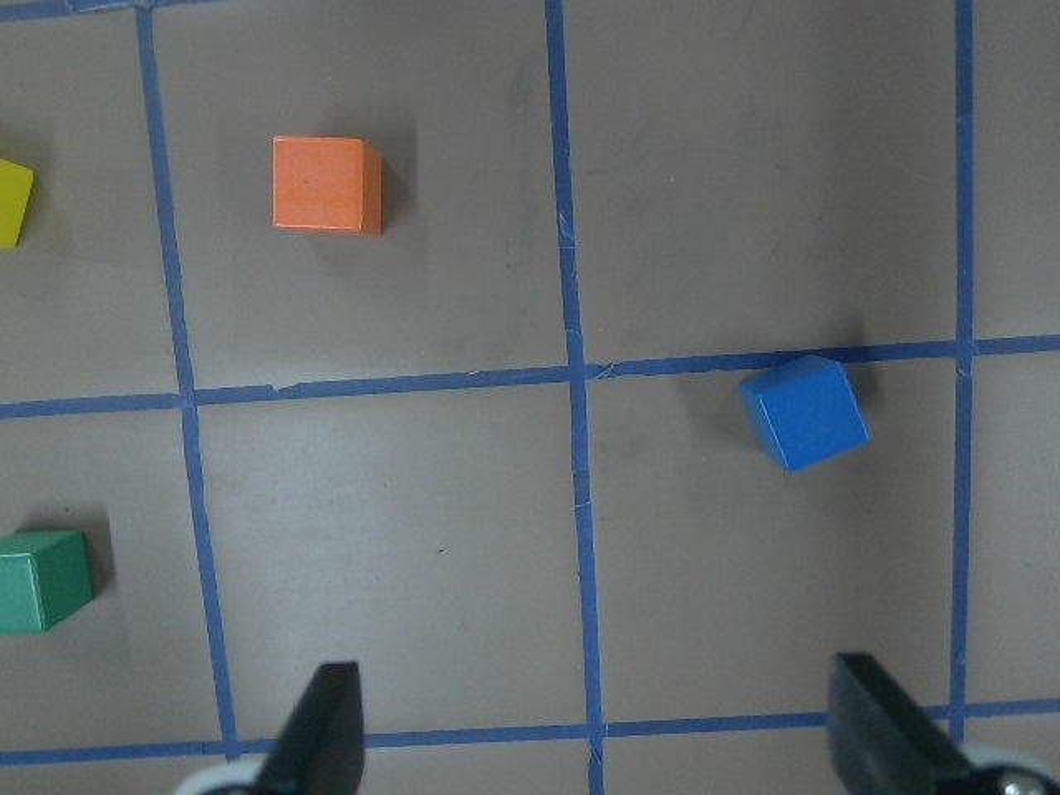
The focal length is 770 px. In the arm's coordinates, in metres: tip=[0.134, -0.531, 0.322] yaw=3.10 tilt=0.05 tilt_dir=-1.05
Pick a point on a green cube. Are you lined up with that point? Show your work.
Green cube: pixel (45, 587)
Going straight down, the gripper lands at: (566, 451)
Gap right in the image ~ -0.312 m
Gap up in the image ~ -0.070 m
Image right, in the arm's axes = (cos(yaw), sin(yaw)) = (cos(3.10), sin(3.10)) = (-0.999, 0.042)
Image up, in the arm's axes = (-sin(yaw), cos(yaw)) = (-0.042, -0.999)
Move = gap right * image right + gap up * image up = -0.312 * (-0.999, 0.042) + (-0.070) * (-0.042, -0.999) = (0.315, 0.057) m
New position = tip + move = (0.134, -0.531) + (0.315, 0.057) = (0.449, -0.474) m
Length of the move = sqrt(0.315**2 + 0.057**2) = 0.320 m
Lined up (within 0.02 m)? 0.320 >= 0.02, so no
